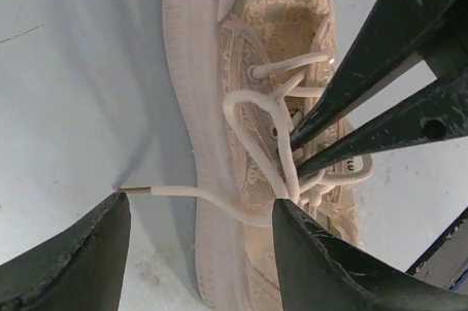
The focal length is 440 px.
Q1. Which horizontal direction in the camera image points from the thin dark scratch at column 11, row 38 toward the shoe at column 248, row 23: right or left?
A1. Right

Q2. Excluding the object nearer the left edge of the view, which one remains, the shoe at column 248, row 23 or the thin dark scratch at column 11, row 38?
A2. The shoe

